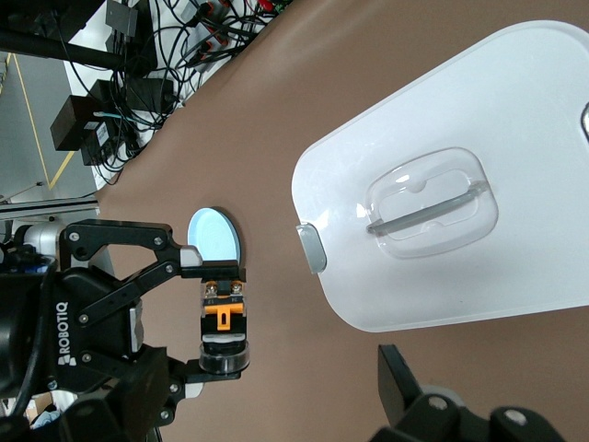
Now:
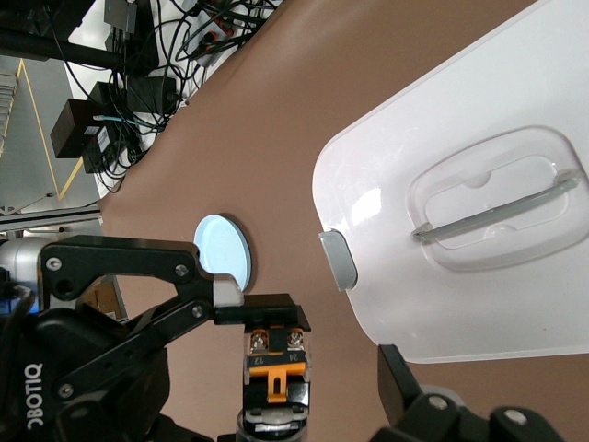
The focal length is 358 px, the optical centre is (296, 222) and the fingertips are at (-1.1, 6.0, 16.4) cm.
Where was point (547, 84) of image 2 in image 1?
[465, 116]
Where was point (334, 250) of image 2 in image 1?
[308, 240]
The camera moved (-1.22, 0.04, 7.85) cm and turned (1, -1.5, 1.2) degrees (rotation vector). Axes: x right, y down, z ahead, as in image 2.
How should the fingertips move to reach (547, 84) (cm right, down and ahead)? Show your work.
In image 1: (465, 116)
Lens distortion: small
Without the rotation = (465, 116) rotated by (-1, 1.5, -1.2) degrees = (473, 118)
Shift in x = 473 − 547 = -74 px
Pixels from centre = 473 − 296 = 177 px
Depth = (focal length × move right − pixels from centre × move ahead) / shift = (358 × (-1.22) − 177 × 7.85) / (-74) = (-436.76 − 1389.45) / (-74) = -1826.21 / (-74) = 24.7 cm
Right of the camera ≈ 17.5 cm
Down from the camera ≈ -9.7 cm
Offset = (right, down, depth) − fingertips = (17.5, -9.7, 24.7) − (-1.1, 6.0, 16.4) = (18.6, -15.7, 8.3) cm
Between the fingers? no
